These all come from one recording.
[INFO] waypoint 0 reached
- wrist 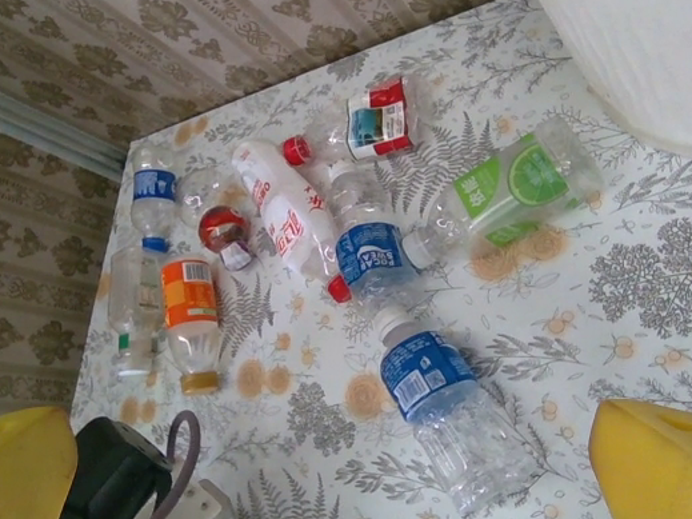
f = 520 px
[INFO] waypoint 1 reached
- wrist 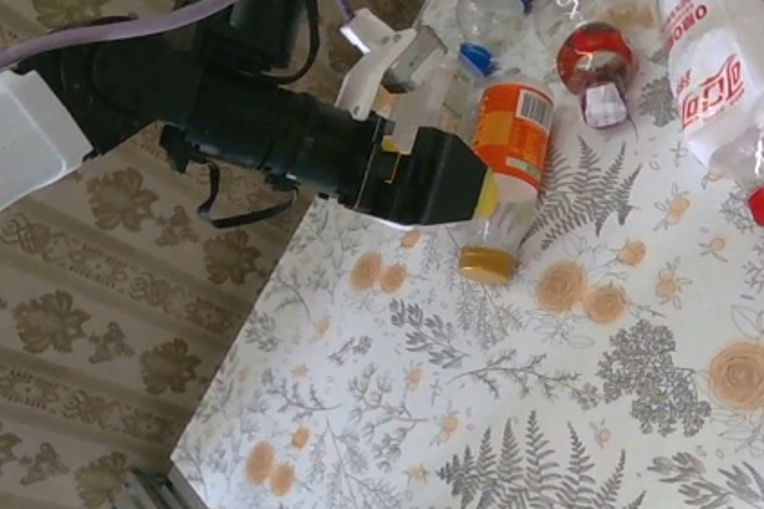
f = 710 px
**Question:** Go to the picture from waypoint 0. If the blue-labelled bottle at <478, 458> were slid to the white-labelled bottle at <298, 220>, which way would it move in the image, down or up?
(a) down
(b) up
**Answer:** (b)

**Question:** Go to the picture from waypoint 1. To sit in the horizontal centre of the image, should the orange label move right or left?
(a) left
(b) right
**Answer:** (a)

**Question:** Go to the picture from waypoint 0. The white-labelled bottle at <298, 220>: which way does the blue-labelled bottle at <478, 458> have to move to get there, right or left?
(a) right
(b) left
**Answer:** (b)

